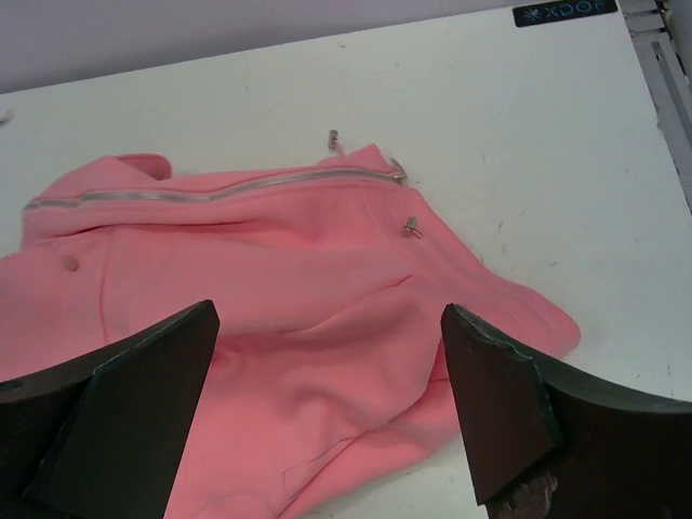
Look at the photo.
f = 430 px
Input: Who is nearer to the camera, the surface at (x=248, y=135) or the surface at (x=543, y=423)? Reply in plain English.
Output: The surface at (x=543, y=423) is the nearer one.
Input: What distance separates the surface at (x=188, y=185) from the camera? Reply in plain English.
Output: The depth is 36.2 cm.
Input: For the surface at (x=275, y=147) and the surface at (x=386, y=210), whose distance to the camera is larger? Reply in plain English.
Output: The surface at (x=275, y=147) is further.
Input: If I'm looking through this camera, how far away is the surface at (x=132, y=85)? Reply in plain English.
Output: It's 58.8 cm away.
